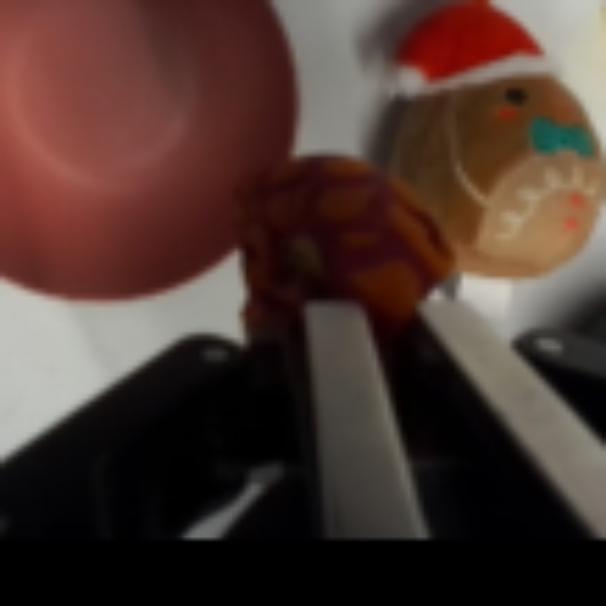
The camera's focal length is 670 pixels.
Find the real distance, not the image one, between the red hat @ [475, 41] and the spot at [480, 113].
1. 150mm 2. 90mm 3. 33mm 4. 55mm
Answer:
3. 33mm
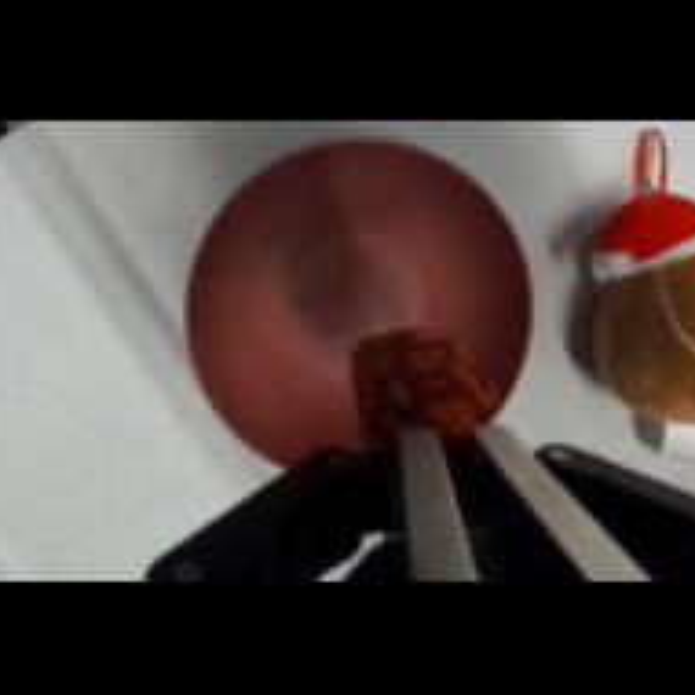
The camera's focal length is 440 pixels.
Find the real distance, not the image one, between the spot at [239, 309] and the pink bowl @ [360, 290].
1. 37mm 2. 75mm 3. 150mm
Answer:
2. 75mm
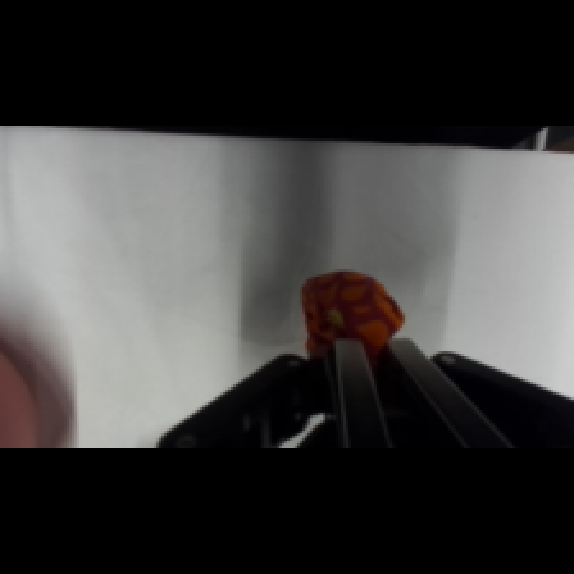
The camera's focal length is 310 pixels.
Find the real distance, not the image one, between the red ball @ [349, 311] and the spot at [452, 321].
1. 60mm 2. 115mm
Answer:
2. 115mm
